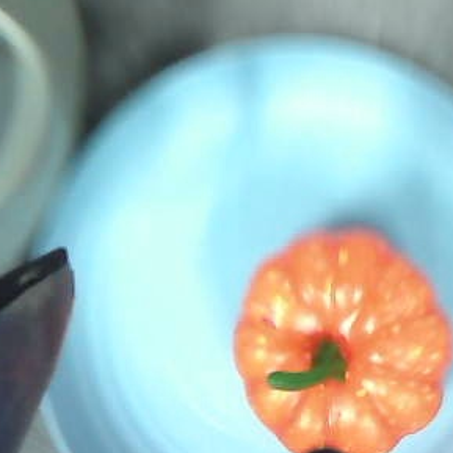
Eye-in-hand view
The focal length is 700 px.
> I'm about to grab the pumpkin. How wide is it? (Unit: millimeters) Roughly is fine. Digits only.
71
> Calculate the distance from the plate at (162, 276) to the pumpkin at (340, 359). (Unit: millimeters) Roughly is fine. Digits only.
101
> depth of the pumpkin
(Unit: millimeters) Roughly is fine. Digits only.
224
